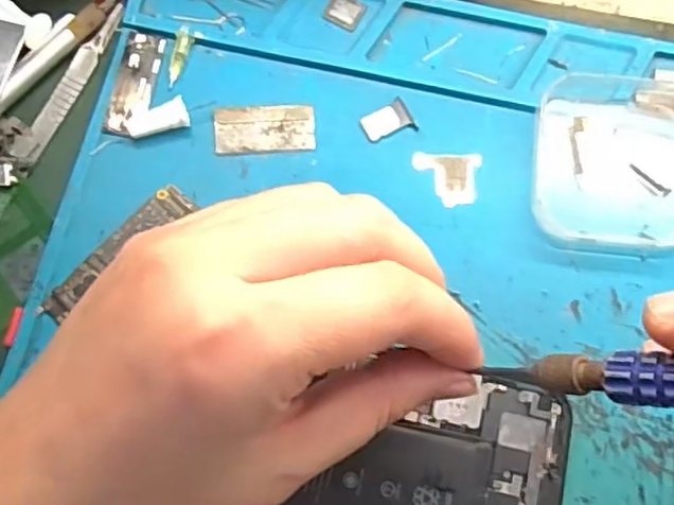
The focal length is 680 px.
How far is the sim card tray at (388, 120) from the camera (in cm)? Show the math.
Edges: (365, 136), (409, 112)
True size ≈ 1.9 cm
Size in the image = sqrt((409 - 365)^2 + (136 - 112)^2) = 50 px
Distance from the camera = focal length * true size / size in the image = 680 * 1.9 / 50 = 25.8 cm
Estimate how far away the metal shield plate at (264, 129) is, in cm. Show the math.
Edges: (214, 132), (315, 126)
True size ≈ 3.9 cm
Size in the image = sqrt((315 - 214)^2 + (132 - 126)^2) = 101 px
Distance from the camera = focal length * true size / size in the image = 680 * 3.9 / 101 = 26.3 cm
